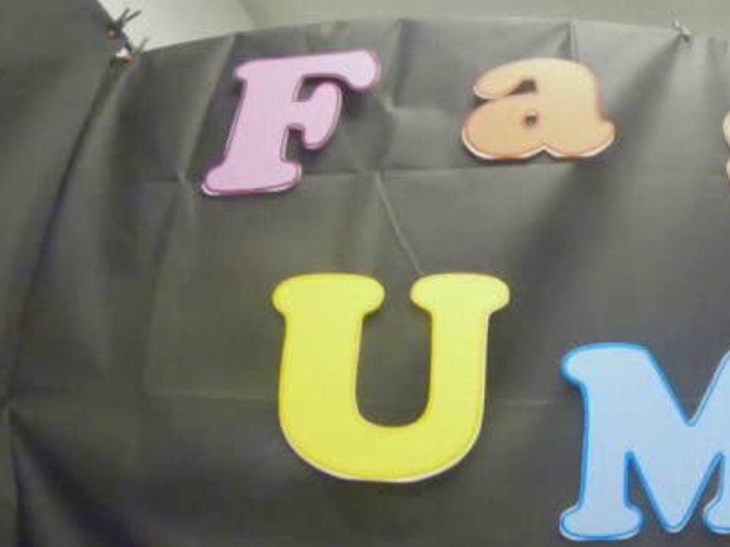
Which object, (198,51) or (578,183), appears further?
(198,51)

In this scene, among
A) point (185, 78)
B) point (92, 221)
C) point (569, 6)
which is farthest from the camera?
point (569, 6)

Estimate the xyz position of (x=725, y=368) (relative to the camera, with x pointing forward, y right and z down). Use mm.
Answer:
(703, 520, 147)

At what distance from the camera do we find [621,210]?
0.85 m

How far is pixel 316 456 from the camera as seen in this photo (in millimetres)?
783

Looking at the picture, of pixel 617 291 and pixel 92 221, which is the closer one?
pixel 617 291

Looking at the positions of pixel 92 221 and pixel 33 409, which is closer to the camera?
pixel 33 409

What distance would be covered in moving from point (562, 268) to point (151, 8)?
166.1 centimetres

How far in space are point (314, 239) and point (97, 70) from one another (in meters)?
0.83

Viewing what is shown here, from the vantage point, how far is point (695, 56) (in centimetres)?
98.7

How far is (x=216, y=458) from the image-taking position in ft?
2.67

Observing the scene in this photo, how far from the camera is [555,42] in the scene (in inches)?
41.63

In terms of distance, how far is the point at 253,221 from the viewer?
96.7 centimetres

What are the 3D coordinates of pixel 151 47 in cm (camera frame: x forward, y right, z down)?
(141.5, -63.1, -72.0)

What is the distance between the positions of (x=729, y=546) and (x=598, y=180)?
69.4cm

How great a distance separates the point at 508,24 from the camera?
110.1cm

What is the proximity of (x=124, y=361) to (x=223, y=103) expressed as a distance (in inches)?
23.07

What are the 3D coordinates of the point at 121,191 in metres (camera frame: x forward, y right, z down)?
(1.050, -0.486, -0.195)

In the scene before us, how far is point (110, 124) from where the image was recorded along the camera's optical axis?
1129 millimetres

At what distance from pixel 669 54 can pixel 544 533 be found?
3.490 ft

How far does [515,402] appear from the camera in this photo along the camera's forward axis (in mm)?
761

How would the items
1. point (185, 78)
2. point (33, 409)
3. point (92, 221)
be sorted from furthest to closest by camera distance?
point (185, 78) > point (92, 221) > point (33, 409)

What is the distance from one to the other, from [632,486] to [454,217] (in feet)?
1.77
